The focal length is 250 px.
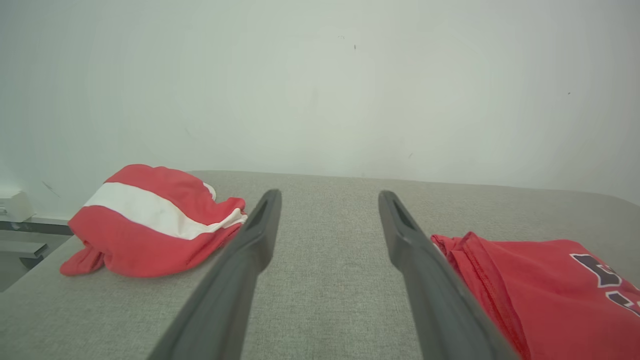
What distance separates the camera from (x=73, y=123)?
0.600 meters

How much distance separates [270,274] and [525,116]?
746 millimetres

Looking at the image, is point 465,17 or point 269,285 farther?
point 465,17

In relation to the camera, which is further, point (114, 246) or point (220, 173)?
point (220, 173)

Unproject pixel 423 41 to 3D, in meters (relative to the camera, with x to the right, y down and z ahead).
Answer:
(0.233, -0.337, 0.539)

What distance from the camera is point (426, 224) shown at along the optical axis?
33.2 centimetres

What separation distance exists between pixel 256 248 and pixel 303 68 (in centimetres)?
56.8

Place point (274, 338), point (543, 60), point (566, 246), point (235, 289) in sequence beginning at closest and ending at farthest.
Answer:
point (235, 289) → point (274, 338) → point (566, 246) → point (543, 60)

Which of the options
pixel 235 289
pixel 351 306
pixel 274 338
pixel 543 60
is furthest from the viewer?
pixel 543 60

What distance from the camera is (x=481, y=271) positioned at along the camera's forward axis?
0.709 feet

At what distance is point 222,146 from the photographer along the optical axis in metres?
0.636

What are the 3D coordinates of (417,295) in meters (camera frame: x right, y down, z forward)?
(0.028, 0.031, 0.070)

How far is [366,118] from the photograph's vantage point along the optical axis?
2.006 ft

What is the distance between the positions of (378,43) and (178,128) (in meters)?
0.531

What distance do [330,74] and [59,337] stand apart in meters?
0.601

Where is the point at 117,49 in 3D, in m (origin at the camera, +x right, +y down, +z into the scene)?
(-0.470, -0.324, 0.532)

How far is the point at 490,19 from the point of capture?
1.708ft

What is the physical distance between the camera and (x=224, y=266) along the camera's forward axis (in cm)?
7.0

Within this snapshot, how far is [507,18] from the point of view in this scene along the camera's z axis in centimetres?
51.9

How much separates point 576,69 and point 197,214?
0.894 metres

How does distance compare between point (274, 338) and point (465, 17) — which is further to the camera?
point (465, 17)

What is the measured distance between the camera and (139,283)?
23.5 centimetres

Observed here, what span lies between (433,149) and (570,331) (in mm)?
539
